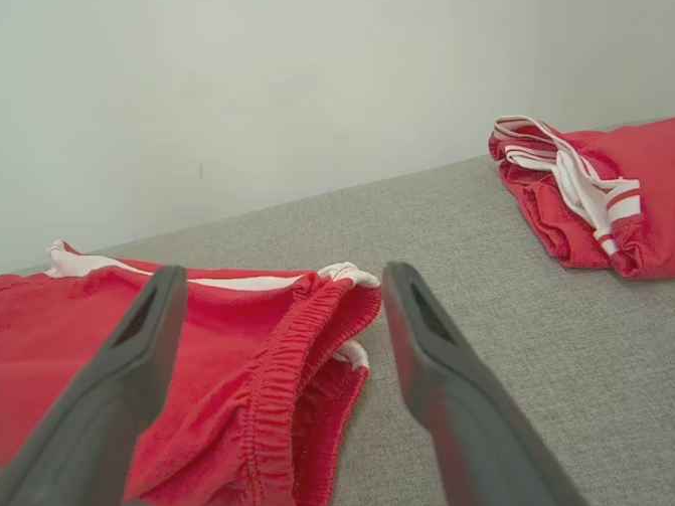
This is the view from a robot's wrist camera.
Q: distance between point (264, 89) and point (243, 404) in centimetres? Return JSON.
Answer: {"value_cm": 46.7}
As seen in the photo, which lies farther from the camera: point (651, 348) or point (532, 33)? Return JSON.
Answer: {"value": "point (532, 33)"}
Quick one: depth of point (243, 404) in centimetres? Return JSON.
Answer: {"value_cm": 18.7}
